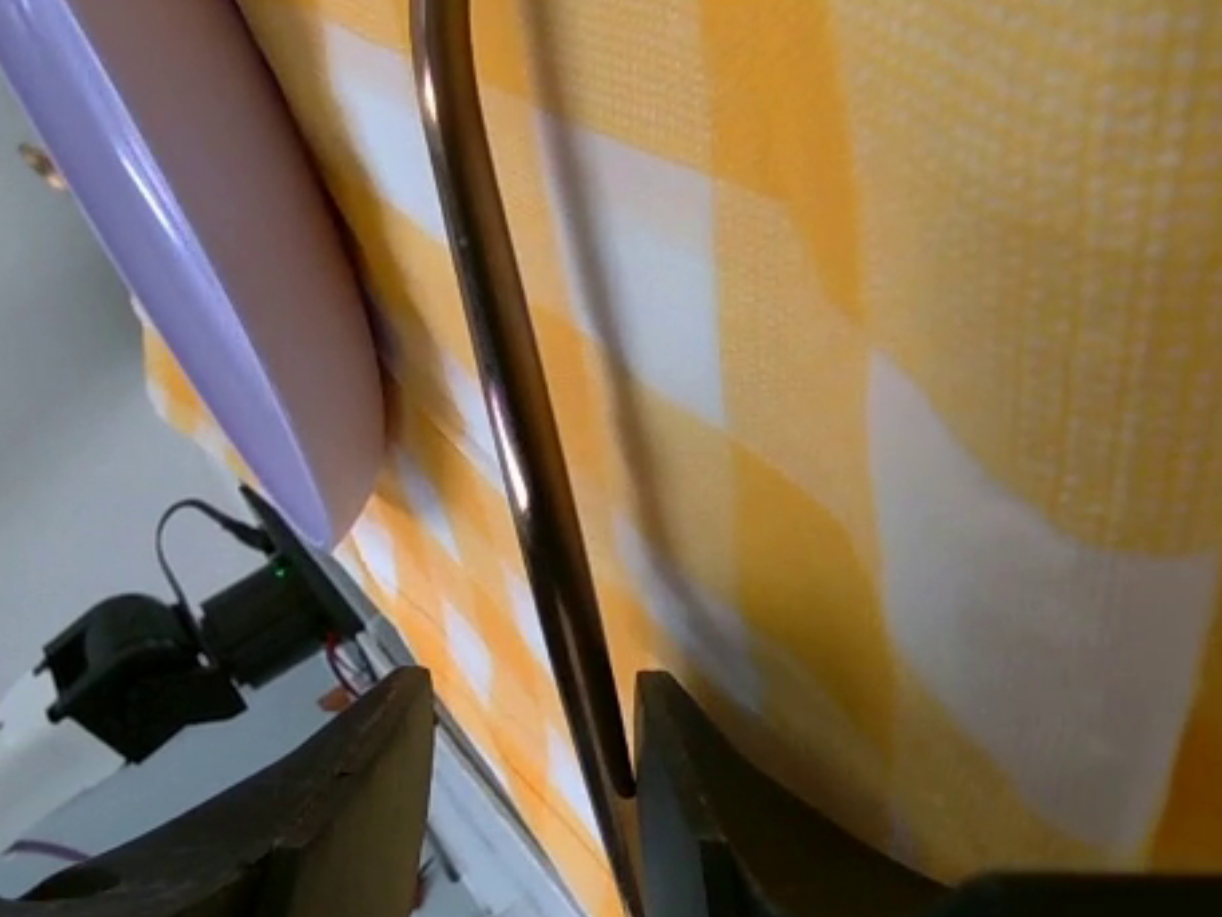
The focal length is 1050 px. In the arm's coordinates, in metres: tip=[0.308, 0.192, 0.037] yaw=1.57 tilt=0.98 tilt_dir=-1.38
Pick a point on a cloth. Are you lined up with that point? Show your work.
Cloth: pixel (961, 252)
Going straight down, the gripper lands at: (629, 627)
Offset right in the image ≈ 0.030 m
Offset up in the image ≈ 0.097 m
Image right, in the arm's axes = (cos(yaw), sin(yaw)) = (cos(1.57), sin(1.57)) = (0.001, 1.000)
Image up, in the arm's axes = (-sin(yaw), cos(yaw)) = (-1.000, 0.001)
Move = offset right · image right + offset up · image up = 0.030 · (0.001, 1.000) + 0.097 · (-1.000, 0.001) = (-0.097, 0.030) m
Goal = tip + move = (0.308, 0.192) + (-0.097, 0.030) = (0.211, 0.222) m
Length of the move = √((-0.097)² + 0.030²) = 0.102 m
Lined up (within 0.02 m)? 0.102 ≥ 0.02, so no
